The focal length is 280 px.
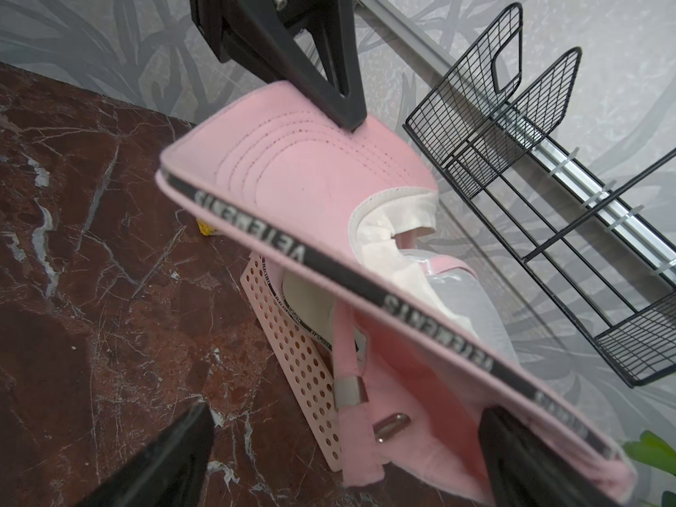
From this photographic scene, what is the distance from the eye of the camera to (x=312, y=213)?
0.444 feet

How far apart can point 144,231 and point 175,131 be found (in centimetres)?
26.9

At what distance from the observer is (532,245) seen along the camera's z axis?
451 mm

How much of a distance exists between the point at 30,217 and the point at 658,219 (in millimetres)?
758

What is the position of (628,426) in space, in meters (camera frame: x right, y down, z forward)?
(0.412, 0.227, 0.391)

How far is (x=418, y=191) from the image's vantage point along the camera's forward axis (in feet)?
0.626

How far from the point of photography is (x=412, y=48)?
537mm

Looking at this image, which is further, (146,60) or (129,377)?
(146,60)

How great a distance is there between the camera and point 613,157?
15.49 inches

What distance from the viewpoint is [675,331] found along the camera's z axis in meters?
0.348

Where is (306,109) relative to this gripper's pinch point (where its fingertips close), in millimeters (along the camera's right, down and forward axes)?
(-20, -122, 56)

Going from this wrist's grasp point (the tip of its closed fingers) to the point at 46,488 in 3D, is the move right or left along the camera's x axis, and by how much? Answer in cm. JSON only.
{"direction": "left", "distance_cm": 21.2}

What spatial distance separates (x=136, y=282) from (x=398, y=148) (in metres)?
0.329

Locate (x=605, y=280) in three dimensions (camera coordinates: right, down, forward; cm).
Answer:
(37.9, 3.5, 39.3)

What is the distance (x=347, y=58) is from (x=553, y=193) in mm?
431

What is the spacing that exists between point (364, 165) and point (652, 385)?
1.669 feet

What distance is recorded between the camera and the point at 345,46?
0.154 m

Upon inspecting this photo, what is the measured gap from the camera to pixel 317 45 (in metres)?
0.168

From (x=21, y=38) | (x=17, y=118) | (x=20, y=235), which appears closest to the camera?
(x=20, y=235)

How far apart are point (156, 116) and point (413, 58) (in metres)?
0.515

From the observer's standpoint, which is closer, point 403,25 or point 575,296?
point 575,296

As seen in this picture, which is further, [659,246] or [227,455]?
[659,246]

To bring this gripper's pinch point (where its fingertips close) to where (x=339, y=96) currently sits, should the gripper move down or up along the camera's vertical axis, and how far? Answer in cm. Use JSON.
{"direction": "up", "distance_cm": 13.1}

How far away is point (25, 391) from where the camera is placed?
23.2cm

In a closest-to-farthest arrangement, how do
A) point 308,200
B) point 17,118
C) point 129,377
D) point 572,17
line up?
point 308,200 < point 129,377 < point 17,118 < point 572,17

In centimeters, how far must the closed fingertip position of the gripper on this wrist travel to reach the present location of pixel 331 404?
24.7

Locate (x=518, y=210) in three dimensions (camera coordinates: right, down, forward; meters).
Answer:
(0.299, -0.067, 0.464)
